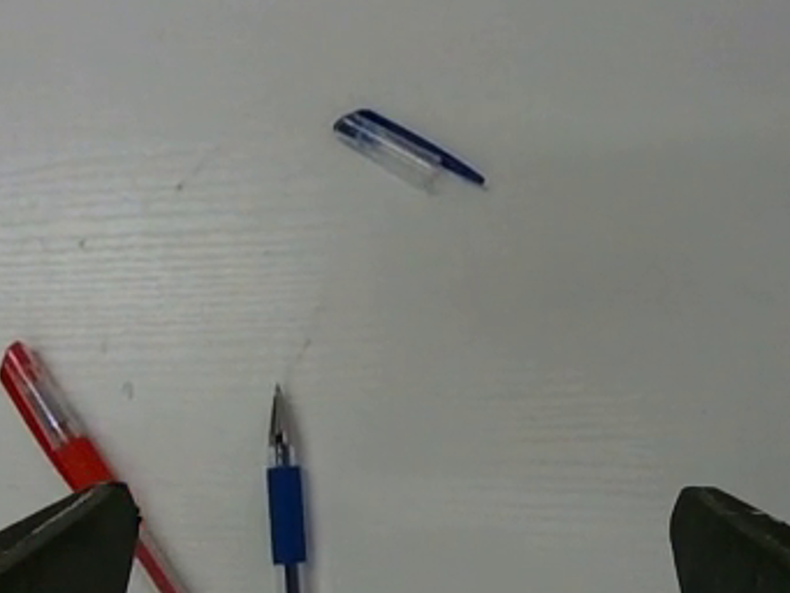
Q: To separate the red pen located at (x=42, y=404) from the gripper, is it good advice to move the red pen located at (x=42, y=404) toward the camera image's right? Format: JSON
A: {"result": "no"}
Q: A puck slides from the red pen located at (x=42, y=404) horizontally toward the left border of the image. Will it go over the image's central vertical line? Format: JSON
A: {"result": "no"}
